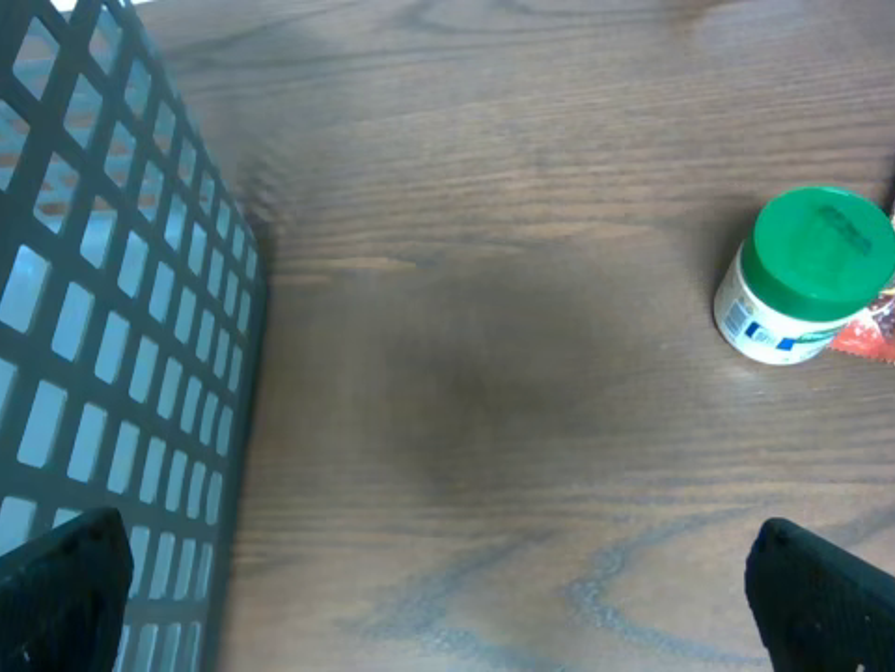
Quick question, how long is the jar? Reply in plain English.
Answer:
around 9.8cm
